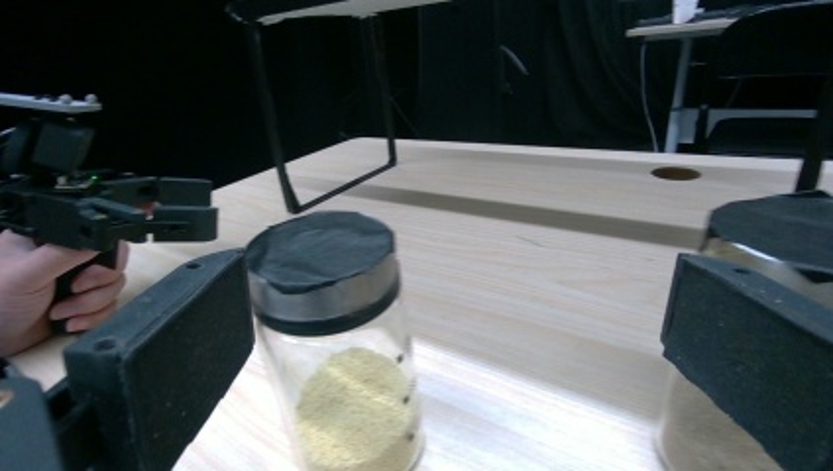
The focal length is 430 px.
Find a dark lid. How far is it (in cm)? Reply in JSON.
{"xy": [323, 258], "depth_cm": 14.4}
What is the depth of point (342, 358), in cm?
14.3
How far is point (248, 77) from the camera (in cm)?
137.7
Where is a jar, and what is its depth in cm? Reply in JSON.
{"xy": [334, 338], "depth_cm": 14.0}
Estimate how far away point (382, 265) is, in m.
0.142
